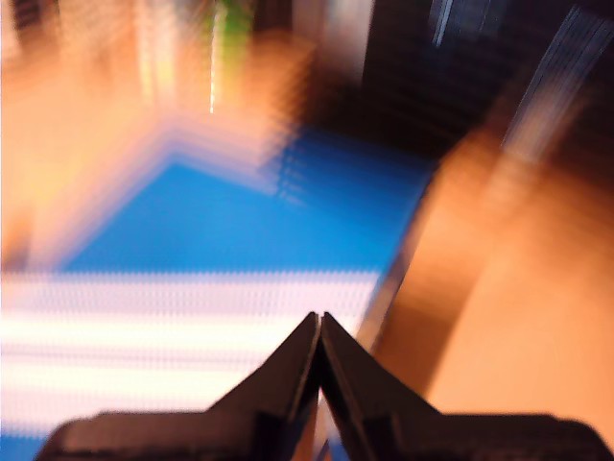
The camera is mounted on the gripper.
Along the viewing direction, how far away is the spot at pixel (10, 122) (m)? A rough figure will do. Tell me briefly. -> It's roughly 0.59 metres from the lens.
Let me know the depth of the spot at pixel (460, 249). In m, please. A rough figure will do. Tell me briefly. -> Maybe 0.41 metres.
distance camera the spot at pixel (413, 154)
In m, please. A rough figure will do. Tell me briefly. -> The camera is 0.48 metres from the spot at pixel (413, 154).
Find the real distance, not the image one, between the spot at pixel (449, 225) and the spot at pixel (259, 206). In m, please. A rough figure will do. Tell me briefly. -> I'd say 0.20 metres.
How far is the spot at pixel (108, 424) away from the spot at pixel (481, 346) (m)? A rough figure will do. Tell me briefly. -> I'd say 0.34 metres.
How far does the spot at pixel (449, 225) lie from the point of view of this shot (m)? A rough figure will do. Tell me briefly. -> The camera is 0.43 metres from the spot at pixel (449, 225).
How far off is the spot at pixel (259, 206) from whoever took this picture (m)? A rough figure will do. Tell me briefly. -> The camera is 0.32 metres from the spot at pixel (259, 206).
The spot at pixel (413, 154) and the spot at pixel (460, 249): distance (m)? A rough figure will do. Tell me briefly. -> Roughly 0.13 metres.
